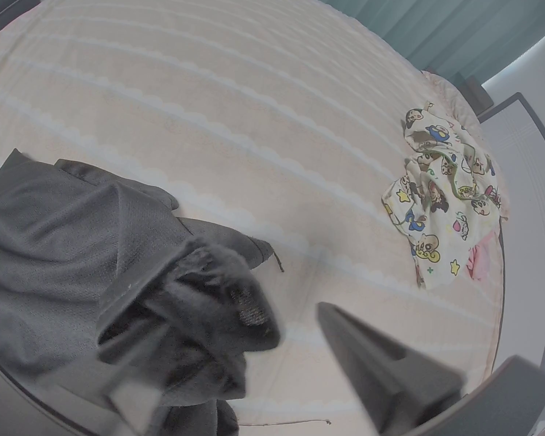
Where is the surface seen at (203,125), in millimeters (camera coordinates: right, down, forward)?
(-70, -95, 173)

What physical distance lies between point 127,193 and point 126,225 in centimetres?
2.2

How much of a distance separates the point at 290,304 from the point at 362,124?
11.26 inches

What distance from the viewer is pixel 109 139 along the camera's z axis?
13.4 cm

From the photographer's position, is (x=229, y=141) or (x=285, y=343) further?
(x=229, y=141)

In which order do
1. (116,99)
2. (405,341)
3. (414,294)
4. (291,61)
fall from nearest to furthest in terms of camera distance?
(116,99)
(405,341)
(414,294)
(291,61)

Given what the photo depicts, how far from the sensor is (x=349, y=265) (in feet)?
0.642

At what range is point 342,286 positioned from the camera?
18.7cm

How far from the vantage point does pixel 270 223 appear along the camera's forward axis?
0.174m

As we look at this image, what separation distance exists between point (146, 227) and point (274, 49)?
34.4cm

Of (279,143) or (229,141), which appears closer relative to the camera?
(229,141)

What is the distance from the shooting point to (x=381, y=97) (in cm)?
34.3

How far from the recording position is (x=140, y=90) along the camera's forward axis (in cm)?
15.6

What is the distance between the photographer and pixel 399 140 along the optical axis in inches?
12.27

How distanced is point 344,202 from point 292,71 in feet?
0.728

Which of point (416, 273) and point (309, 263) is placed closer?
point (309, 263)

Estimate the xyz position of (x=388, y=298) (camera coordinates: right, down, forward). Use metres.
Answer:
(0.145, 0.099, 0.208)

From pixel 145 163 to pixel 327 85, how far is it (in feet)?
0.995

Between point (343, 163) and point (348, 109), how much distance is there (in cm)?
12.0

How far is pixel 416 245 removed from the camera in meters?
0.234

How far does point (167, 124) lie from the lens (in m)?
0.160

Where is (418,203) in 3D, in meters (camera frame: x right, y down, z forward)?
(0.219, -0.021, 0.246)

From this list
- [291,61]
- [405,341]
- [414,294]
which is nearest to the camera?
[405,341]
